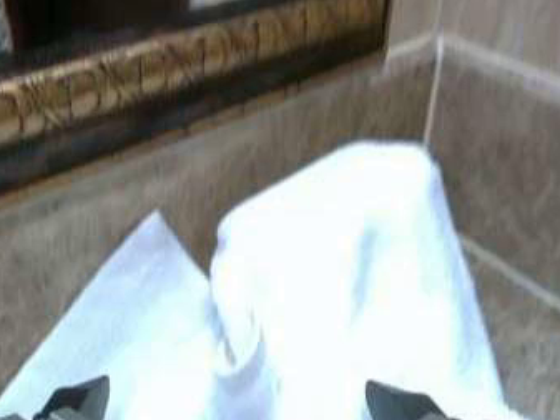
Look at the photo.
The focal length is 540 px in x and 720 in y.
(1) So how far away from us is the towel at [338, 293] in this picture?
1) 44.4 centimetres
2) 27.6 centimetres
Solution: 2)
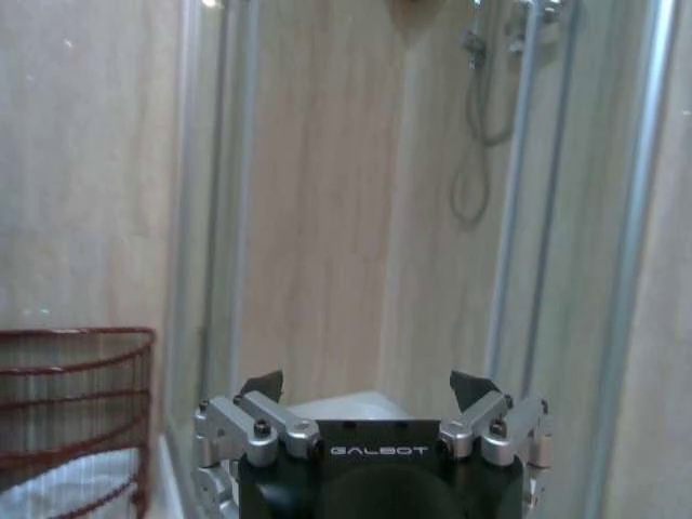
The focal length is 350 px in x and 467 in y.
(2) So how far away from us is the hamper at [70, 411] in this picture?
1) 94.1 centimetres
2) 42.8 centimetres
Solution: 1)
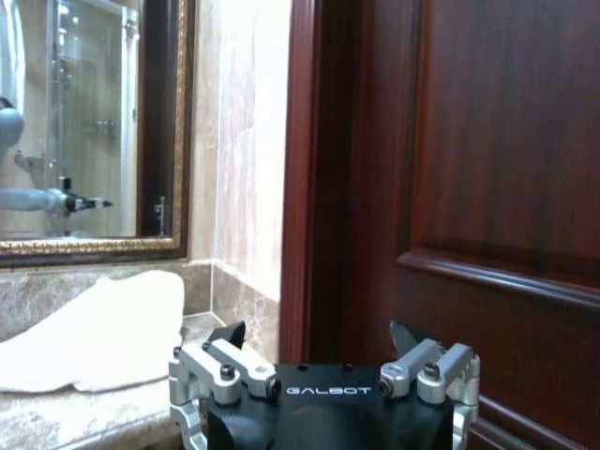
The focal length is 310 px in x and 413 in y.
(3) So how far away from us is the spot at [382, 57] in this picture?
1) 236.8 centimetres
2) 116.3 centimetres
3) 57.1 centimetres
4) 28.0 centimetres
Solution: 3)
